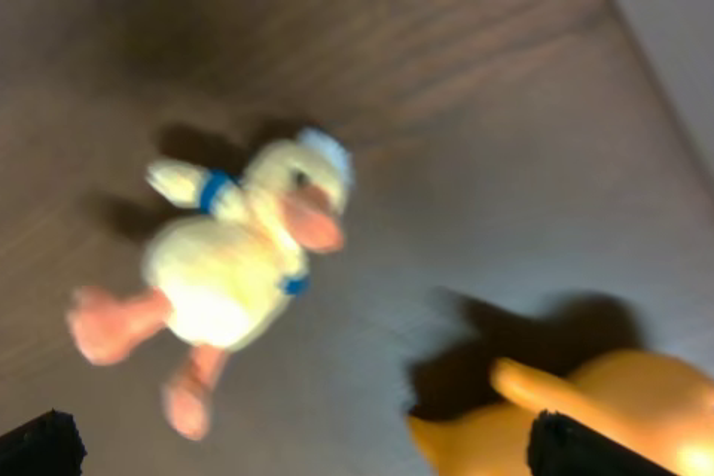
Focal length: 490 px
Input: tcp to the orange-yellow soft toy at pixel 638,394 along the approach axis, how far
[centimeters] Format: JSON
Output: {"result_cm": 10.1}
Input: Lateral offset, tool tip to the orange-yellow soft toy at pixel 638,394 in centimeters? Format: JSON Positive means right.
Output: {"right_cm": 15.6}
